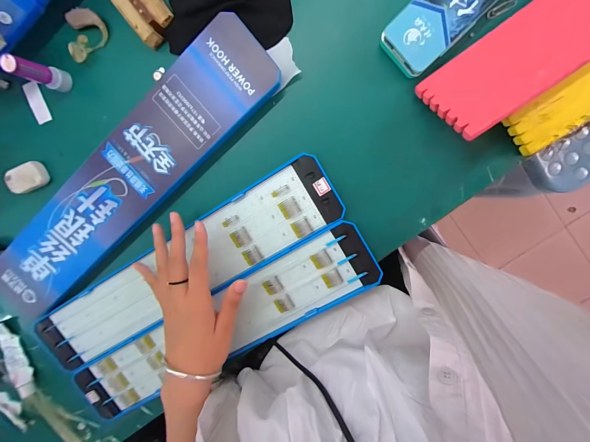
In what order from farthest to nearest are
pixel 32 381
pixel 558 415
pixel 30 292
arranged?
1. pixel 32 381
2. pixel 30 292
3. pixel 558 415

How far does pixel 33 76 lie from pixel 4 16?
0.059 m

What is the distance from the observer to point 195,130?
296 millimetres

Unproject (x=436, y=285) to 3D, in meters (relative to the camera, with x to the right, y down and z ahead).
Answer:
(0.186, 0.086, 0.362)

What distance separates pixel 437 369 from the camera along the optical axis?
0.213m

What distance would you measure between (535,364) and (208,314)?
11.61 inches

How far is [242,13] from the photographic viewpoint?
0.281 meters

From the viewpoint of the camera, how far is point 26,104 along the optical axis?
1.107ft

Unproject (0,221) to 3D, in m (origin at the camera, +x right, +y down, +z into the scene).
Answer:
(-0.409, 0.001, 0.381)

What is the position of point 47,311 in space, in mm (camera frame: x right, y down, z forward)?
(-343, 126, 380)

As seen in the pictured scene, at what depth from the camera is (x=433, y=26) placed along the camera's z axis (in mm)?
259

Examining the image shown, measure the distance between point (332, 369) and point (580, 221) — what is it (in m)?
1.349

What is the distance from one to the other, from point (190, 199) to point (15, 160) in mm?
236

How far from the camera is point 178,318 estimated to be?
0.999 feet

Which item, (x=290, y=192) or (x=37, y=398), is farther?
(x=37, y=398)

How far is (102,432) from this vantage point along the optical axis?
0.427 meters

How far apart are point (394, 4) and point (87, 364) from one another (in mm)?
602

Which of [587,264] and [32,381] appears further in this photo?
[587,264]

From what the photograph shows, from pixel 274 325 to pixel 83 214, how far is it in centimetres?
27.2

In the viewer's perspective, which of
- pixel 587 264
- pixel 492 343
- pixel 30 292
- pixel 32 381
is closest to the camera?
pixel 492 343

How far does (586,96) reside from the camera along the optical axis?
0.843ft

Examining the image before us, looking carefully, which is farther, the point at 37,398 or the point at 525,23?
the point at 37,398

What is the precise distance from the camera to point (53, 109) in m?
0.336
